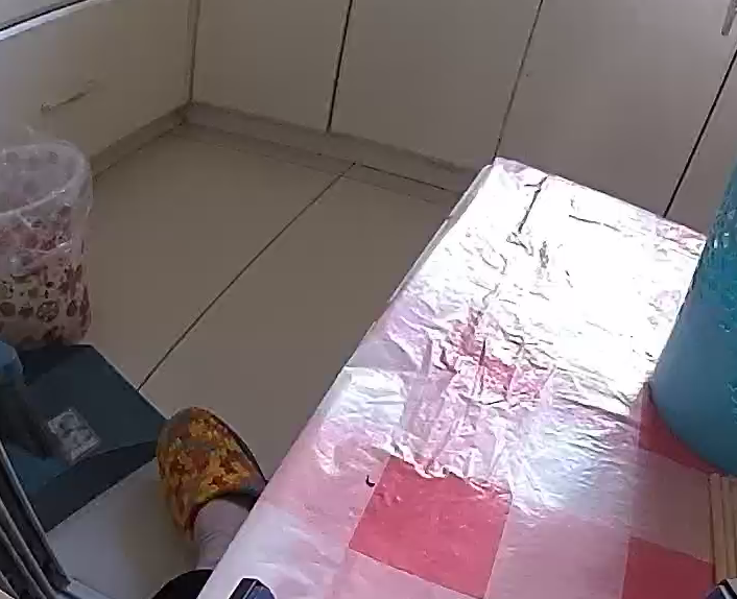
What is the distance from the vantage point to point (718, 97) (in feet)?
3.456

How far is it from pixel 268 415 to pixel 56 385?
31.2 cm

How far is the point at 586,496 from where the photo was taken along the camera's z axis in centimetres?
26.4

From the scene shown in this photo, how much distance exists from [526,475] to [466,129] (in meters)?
1.131

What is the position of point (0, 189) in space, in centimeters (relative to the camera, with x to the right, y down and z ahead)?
(-54.7, -18.3, 83.1)

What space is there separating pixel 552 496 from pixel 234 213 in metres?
1.069

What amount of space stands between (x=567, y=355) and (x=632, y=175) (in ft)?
3.312

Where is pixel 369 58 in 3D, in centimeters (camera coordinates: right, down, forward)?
(-1.5, -50.8, 129.0)

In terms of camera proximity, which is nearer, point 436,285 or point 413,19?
point 436,285

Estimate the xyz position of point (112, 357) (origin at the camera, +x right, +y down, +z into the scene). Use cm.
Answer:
(-38.6, 7.2, 90.9)

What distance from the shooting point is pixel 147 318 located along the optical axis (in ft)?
3.233

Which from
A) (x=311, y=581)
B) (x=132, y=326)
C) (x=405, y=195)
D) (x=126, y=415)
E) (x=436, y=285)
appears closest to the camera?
(x=311, y=581)

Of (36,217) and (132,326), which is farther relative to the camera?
(132,326)

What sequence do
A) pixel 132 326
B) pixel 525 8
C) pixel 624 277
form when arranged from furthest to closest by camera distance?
pixel 525 8 > pixel 132 326 > pixel 624 277

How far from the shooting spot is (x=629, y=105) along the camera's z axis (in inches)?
44.86

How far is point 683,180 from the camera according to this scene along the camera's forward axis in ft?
3.838

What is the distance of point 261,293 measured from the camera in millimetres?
1062

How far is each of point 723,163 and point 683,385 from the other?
1027 mm

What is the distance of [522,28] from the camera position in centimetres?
114.2

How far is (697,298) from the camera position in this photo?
0.936 feet

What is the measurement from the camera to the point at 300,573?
0.214 metres

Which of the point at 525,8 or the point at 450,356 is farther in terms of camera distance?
the point at 525,8

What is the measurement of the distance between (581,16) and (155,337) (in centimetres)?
93.0
